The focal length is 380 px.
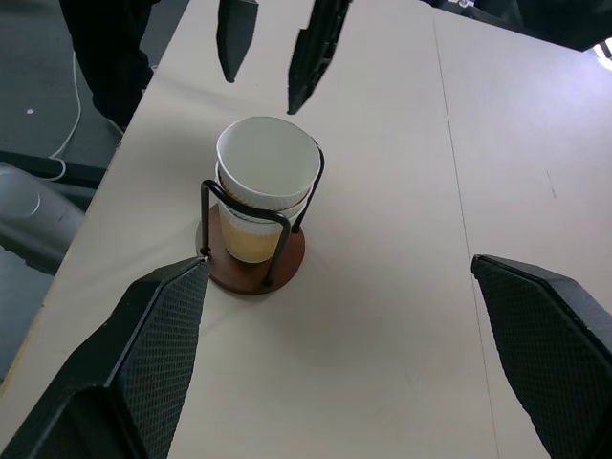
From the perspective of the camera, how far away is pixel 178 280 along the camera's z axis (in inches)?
3.19

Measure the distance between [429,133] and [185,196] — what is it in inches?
13.06

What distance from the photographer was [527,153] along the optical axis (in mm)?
534

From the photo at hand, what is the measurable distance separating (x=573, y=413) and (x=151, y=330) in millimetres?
76

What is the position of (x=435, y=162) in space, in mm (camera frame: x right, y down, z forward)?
(173, -87, 483)

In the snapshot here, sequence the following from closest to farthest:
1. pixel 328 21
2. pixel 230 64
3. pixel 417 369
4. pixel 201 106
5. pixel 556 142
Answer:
pixel 328 21, pixel 230 64, pixel 417 369, pixel 201 106, pixel 556 142

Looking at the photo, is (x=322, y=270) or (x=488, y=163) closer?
(x=322, y=270)

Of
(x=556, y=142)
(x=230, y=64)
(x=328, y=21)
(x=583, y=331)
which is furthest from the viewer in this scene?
(x=556, y=142)

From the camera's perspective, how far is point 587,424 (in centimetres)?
6.3

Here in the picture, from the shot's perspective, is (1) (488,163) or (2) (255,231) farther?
(1) (488,163)

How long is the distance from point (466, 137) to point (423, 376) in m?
0.34

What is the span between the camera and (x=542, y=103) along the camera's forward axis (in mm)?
605

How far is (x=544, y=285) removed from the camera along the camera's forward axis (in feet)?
0.25

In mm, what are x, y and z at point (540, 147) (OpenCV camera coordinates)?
(352, -121, 548)

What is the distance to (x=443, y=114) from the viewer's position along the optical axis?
533 millimetres

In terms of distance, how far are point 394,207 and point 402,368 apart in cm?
17.7

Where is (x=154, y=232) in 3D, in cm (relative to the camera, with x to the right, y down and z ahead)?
(-13.7, 0.3, 35.4)

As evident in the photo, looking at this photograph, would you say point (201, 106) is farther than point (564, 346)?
Yes

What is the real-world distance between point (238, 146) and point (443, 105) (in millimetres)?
385

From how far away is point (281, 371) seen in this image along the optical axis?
0.32 metres

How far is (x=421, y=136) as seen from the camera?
1.642ft

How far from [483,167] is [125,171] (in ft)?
1.43

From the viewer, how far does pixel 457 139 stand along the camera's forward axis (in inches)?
20.27
